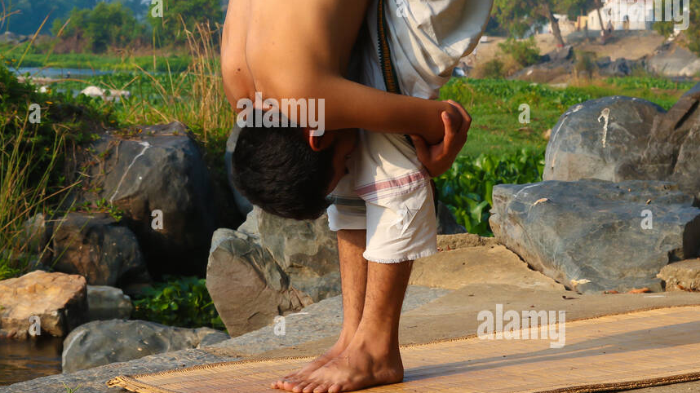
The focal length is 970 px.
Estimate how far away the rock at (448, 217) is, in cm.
688.7
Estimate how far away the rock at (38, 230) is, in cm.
717.2
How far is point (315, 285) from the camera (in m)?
6.324
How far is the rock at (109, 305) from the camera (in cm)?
694.1
